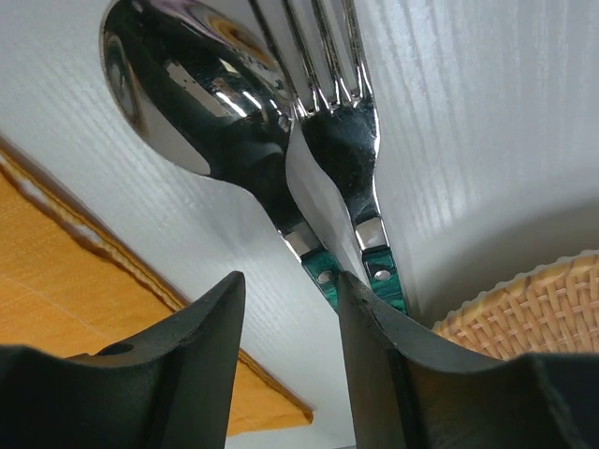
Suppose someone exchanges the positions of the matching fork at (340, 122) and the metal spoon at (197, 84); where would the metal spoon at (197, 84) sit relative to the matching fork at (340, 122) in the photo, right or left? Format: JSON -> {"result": "right"}
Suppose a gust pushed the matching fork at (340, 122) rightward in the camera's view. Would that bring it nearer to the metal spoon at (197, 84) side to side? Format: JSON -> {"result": "no"}
